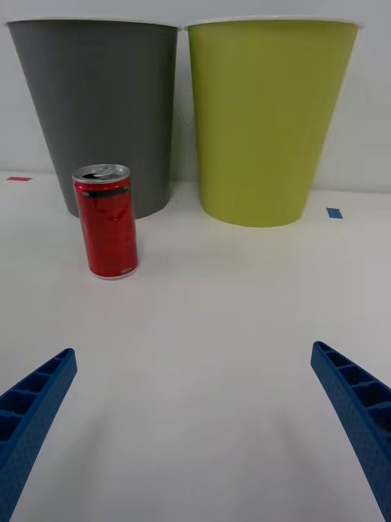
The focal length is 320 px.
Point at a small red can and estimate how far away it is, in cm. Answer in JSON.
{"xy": [105, 205], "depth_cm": 28.2}
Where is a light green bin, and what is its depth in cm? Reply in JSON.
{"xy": [264, 109], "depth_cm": 34.8}
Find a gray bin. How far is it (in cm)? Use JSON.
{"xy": [85, 91], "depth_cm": 34.5}
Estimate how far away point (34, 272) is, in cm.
34.1
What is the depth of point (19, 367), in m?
0.235
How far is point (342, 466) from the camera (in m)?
0.179
